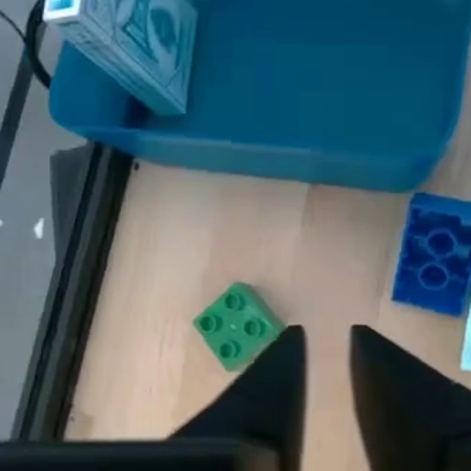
(1) After the small green brick at x=239, y=325 and the printed card at x=125, y=46 trade places, the printed card at x=125, y=46 ends up on which side of where it started in the image, left or right?
Solution: Right.
(2) With zero at the image's left edge, would a horizontal ruler reading at the printed card at x=125, y=46 exceed one at the small green brick at x=239, y=325?
Solution: No.
(3) If you swept your eyes down from the top edge of the picture, which of the small green brick at x=239, y=325 or the printed card at x=125, y=46 would you come to first?
Solution: The printed card.
